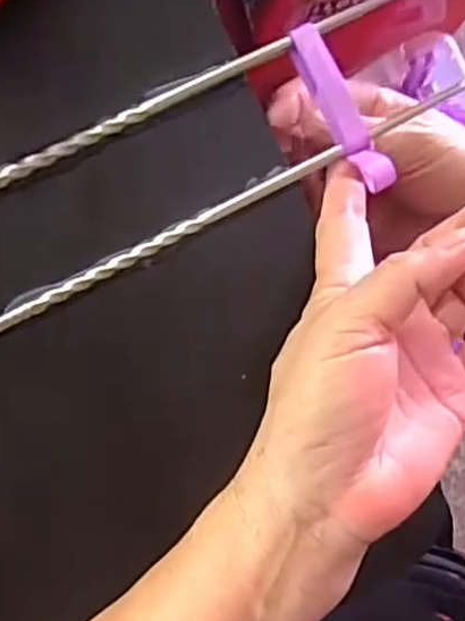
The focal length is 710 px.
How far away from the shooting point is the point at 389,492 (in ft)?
0.796

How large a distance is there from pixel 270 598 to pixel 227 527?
2.9 centimetres

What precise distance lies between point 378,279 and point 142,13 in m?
0.172

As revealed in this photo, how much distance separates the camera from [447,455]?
10.39 inches

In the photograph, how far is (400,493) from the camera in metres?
0.246

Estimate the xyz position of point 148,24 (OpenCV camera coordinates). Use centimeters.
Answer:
(-3.7, -12.0, 33.7)

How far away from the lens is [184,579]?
238 millimetres

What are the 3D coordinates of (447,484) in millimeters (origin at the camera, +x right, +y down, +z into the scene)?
(346, 282, 1123)

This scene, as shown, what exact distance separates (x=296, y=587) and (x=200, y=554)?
3.6cm

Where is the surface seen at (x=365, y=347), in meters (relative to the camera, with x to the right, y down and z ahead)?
(0.044, 0.014, 0.241)

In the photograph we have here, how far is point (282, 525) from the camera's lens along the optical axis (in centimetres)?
23.8

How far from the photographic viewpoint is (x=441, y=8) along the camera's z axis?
0.747 metres

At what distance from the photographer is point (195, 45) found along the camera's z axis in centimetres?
32.4

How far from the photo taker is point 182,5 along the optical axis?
32.2cm

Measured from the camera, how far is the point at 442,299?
294 millimetres

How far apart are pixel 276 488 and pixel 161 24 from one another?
0.209 m
